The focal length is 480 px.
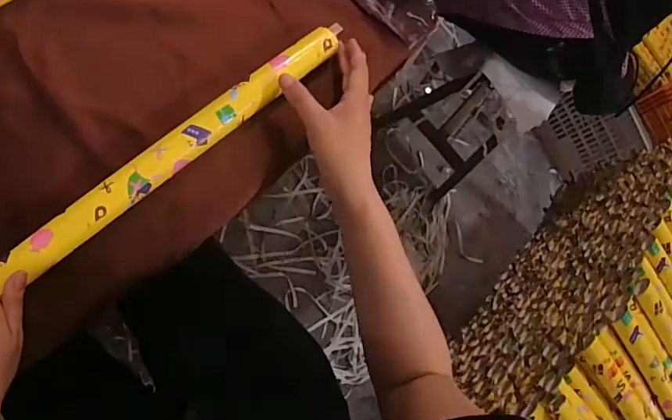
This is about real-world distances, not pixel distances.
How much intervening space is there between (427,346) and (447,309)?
1.439m

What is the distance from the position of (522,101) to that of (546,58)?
0.349ft

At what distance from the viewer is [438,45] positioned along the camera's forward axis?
1485mm

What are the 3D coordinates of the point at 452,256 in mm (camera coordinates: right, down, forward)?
(420, 171, 1687)

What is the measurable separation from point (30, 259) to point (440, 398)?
0.348 metres

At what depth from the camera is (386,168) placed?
1347mm

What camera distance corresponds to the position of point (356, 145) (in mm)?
410

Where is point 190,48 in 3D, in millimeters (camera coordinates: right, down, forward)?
(-135, -153, 421)

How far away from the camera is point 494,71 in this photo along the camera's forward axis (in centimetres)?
91.7

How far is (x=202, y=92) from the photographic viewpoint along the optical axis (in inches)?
16.47

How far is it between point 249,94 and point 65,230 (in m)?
0.197

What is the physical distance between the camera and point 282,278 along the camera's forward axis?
1189 mm

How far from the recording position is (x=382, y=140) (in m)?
1.361

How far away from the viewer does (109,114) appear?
15.20 inches

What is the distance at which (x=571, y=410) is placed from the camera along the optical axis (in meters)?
0.514

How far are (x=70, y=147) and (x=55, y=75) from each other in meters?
0.072

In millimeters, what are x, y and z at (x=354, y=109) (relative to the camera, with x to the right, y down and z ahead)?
(17, -87, 416)
